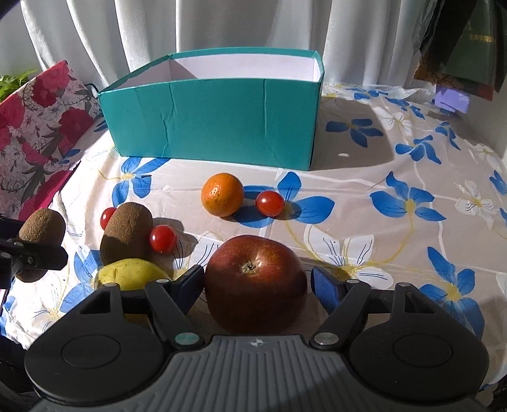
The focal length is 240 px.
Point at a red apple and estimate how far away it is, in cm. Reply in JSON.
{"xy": [255, 279], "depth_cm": 11.5}
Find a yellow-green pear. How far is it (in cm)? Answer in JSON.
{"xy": [133, 272], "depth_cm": 13.2}
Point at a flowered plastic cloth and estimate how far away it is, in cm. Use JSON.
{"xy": [380, 222], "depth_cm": 22.1}
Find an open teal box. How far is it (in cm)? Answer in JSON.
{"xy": [215, 117], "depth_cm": 24.0}
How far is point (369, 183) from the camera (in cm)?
25.9
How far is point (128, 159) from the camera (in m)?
0.309
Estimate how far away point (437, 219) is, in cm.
22.0
